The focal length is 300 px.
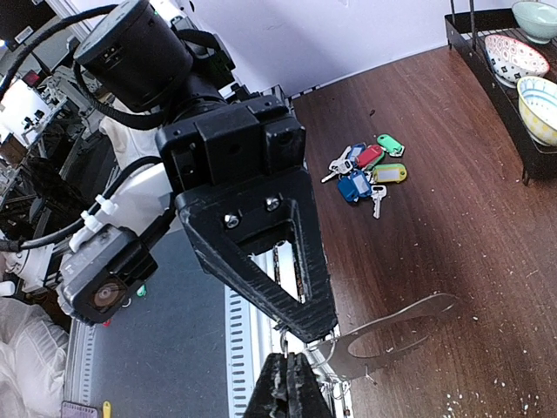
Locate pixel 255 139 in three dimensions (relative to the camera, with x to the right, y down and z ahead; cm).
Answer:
(-1.2, -3.0, 13.2)

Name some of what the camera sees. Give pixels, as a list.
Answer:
- flat silver keyring [396, 325]

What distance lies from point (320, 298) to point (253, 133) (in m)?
0.08

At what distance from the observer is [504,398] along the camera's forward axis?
0.20m

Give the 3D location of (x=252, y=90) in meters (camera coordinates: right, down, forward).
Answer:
(-0.070, -0.274, 0.660)

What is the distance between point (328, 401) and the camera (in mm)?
278

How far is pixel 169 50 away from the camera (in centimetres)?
15.0

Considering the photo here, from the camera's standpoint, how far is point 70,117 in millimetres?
3408

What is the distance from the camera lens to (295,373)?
7.7cm

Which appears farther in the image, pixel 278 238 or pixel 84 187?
pixel 84 187

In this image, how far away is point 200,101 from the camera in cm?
17.7

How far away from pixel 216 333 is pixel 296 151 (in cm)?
33.0

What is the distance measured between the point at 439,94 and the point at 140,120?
480mm

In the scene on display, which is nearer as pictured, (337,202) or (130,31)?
(130,31)

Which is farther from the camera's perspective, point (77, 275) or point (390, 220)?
point (390, 220)

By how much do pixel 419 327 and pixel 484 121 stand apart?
330mm

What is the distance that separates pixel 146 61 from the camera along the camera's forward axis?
14.2 cm

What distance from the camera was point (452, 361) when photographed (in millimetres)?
246
